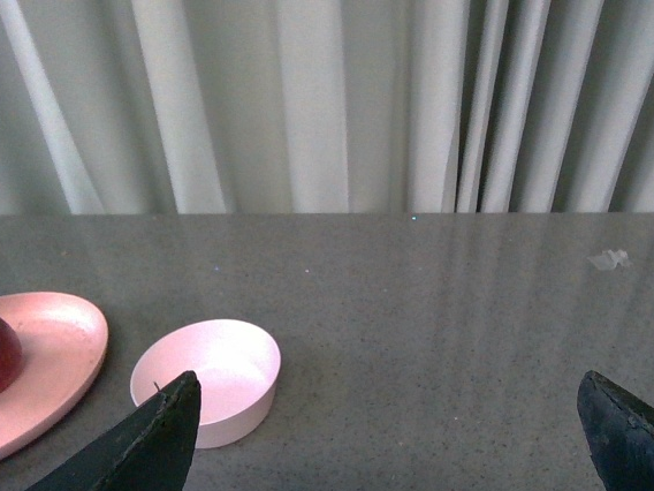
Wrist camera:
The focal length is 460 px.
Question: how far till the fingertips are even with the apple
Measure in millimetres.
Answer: Along where the gripper points, the separation between its tips and the apple is 243mm.

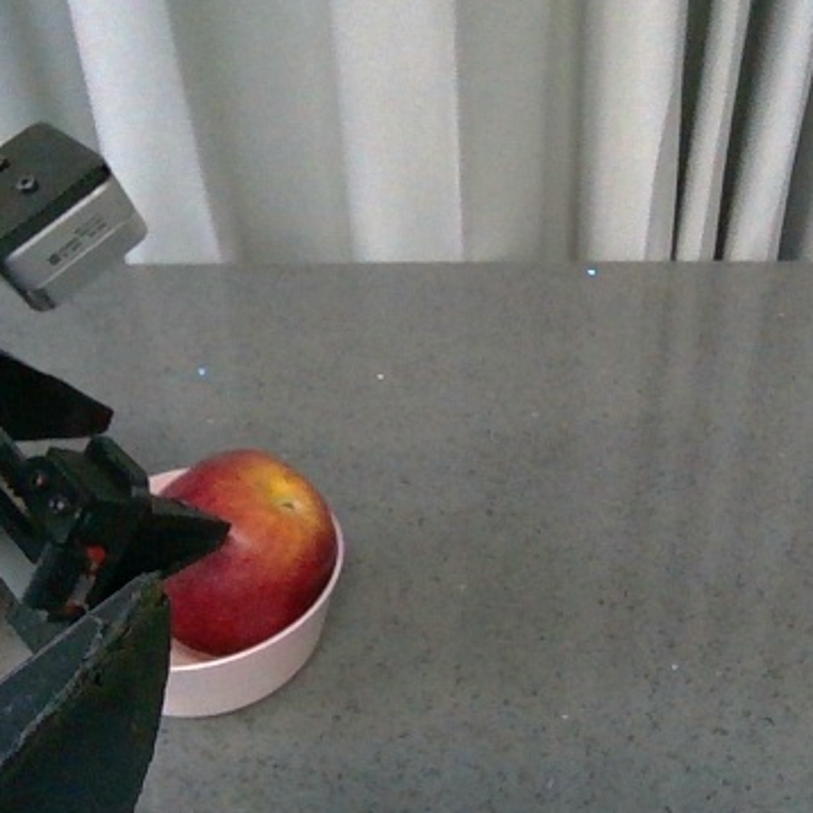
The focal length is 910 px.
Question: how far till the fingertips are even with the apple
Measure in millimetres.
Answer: Along where the gripper points, the separation between its tips and the apple is 197mm.

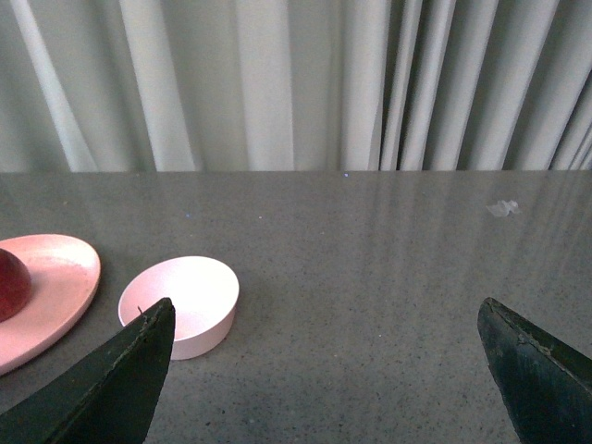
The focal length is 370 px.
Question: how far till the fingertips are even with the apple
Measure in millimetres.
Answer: Along where the gripper points, the separation between its tips and the apple is 244mm.

